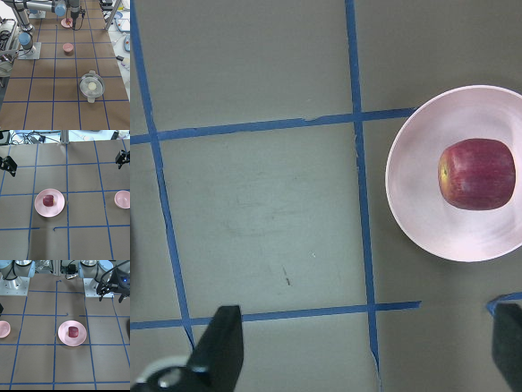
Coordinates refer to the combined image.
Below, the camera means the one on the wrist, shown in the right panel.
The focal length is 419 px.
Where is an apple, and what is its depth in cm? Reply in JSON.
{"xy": [477, 175], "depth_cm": 41.0}
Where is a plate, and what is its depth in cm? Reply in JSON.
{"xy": [419, 216], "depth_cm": 48.9}
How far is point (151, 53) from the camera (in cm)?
46.2
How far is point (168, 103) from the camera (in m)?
0.474
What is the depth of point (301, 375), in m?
0.551
